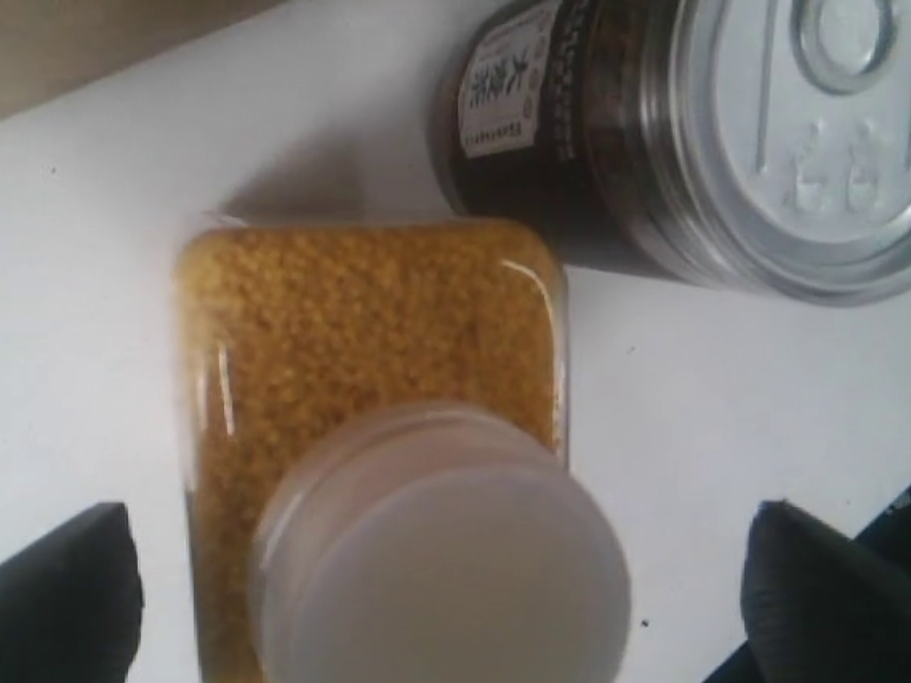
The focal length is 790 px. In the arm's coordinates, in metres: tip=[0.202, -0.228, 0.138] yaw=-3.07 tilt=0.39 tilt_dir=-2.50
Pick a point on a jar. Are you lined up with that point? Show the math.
Jar: pixel (367, 368)
Where the gripper would land: (446, 557)
Offset right in the image ~ -0.015 m
Offset up in the image ~ 0.032 m
Image right, in the arm's axes = (cos(yaw), sin(yaw)) = (cos(-3.07), sin(-3.07)) = (-0.997, -0.072)
Image up, in the arm's axes = (-sin(yaw), cos(yaw)) = (0.072, -0.997)
Move = offset right * image right + offset up * image up = -0.015 * (-0.997, -0.072) + 0.032 * (0.072, -0.997) = (0.017, -0.031) m
Target = tip + move = (0.202, -0.228) + (0.017, -0.031) = (0.219, -0.259) m
Length of the move = sqrt(0.017**2 + (-0.031)**2) = 0.035 m
Lined up (within 0.02 m)? 0.035 >= 0.02, so no
